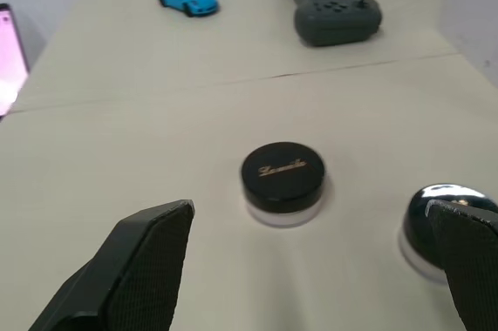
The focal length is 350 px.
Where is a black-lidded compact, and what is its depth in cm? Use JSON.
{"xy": [283, 172], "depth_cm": 21.2}
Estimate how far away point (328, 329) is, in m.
0.168
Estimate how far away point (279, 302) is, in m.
0.180
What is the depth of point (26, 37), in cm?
70.5
